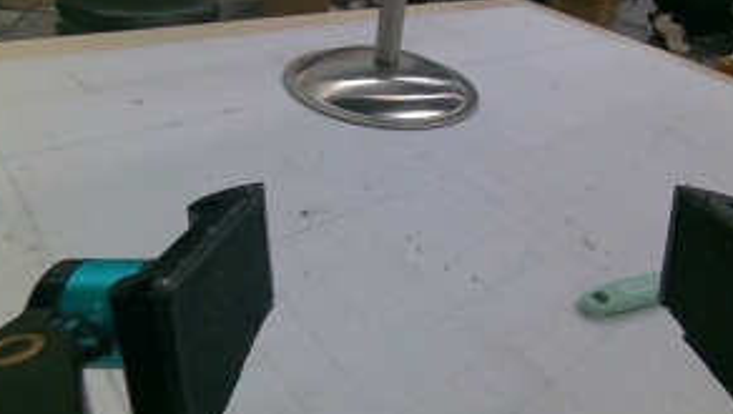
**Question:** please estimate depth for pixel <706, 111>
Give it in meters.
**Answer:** 0.449 meters

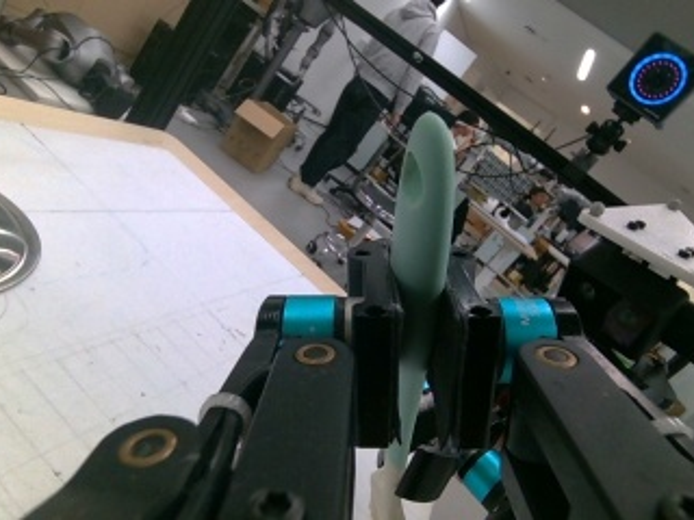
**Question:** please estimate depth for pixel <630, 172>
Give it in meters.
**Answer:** 4.385 meters

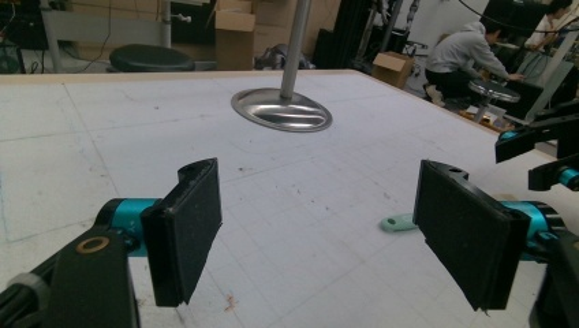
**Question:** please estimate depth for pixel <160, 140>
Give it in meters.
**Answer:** 0.302 meters

